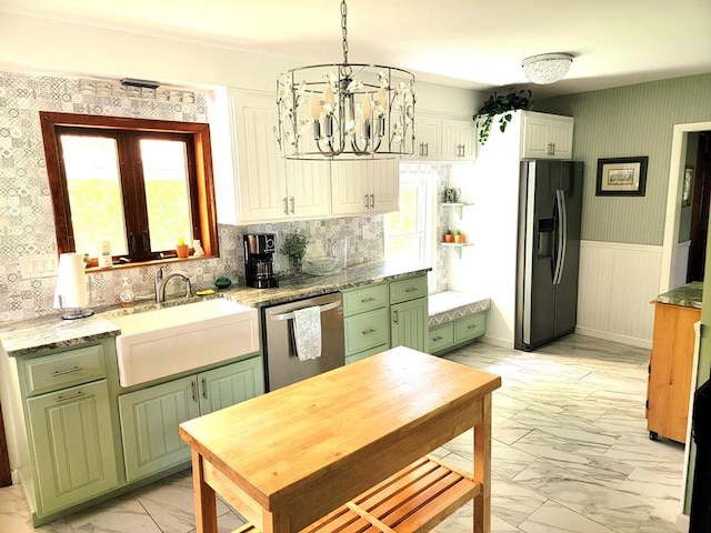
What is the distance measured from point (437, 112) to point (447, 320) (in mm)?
1891

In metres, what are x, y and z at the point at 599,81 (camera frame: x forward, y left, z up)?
(4.36, -2.18, 1.65)

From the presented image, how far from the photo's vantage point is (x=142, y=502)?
260 cm

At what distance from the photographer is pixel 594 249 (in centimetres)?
500

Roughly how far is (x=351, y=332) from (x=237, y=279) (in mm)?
925

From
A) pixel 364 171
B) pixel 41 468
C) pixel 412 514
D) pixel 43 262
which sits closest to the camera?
pixel 412 514

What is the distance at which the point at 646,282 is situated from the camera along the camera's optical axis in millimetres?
4672

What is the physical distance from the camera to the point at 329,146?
1611 millimetres

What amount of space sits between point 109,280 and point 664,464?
11.4ft

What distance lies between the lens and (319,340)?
3264mm

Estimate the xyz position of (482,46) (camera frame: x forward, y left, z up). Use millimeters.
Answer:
(3158, -824, 1429)

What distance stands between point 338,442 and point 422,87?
3.43 m

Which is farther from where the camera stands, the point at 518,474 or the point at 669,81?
the point at 669,81

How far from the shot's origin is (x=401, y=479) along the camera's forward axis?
87.0 inches

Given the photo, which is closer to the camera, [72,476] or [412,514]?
[412,514]

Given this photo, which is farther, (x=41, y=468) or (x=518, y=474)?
(x=518, y=474)

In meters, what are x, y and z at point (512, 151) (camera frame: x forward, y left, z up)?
(4.51, -1.46, 1.06)

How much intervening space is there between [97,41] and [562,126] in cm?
411

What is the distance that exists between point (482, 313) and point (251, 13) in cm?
351

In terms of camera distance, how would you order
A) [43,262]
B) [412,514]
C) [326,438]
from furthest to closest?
[43,262] → [412,514] → [326,438]

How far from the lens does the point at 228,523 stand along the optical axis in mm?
2430

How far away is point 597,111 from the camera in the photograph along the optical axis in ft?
15.7

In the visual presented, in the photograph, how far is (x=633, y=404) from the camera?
3562 millimetres
